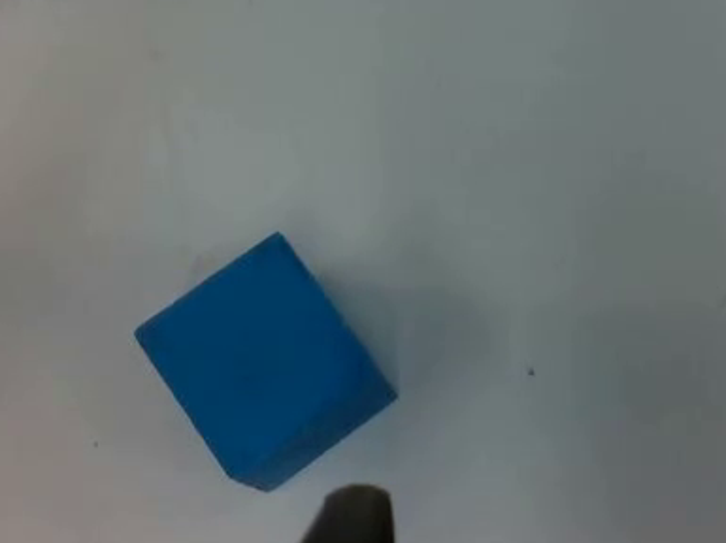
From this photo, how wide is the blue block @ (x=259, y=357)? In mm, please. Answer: 48 mm
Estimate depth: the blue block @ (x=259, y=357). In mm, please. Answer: 307 mm
